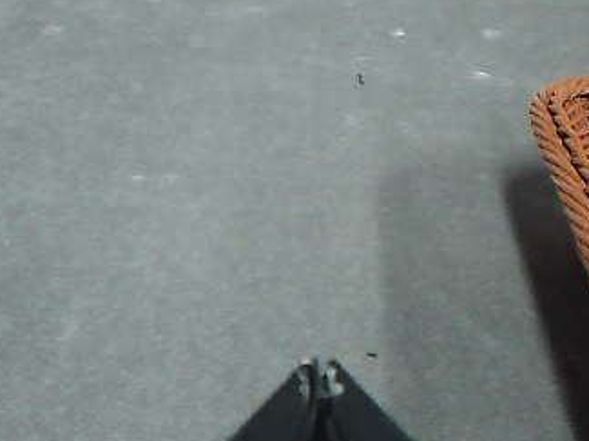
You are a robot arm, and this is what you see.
(1) Is the camera more than 20cm away from point (550, 51)? (yes/no)
Solution: yes
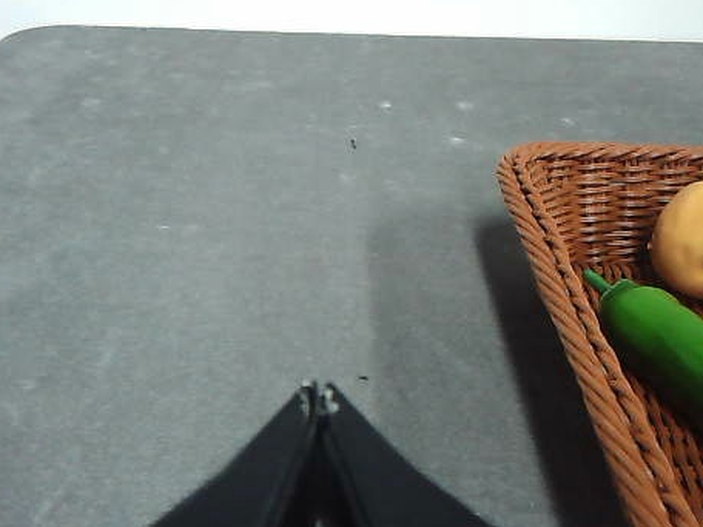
(2) Is the camera more than 70cm away from point (426, 165)? (yes/no)
Solution: no
